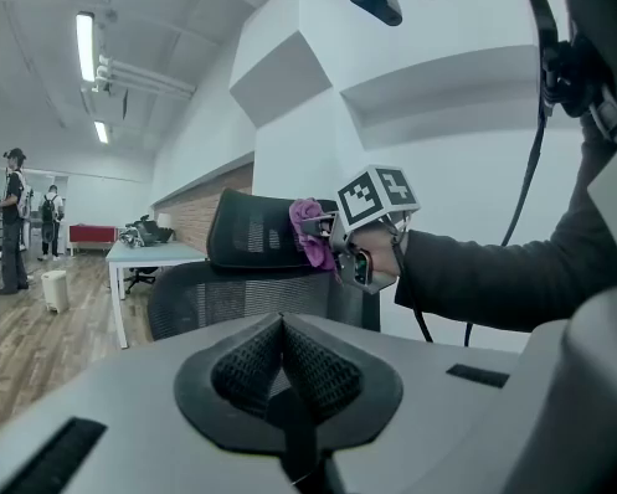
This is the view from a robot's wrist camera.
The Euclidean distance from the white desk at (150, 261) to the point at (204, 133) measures 117 cm.
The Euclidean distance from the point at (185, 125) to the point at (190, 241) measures 146 cm.
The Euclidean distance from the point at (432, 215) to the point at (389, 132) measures 31 cm.
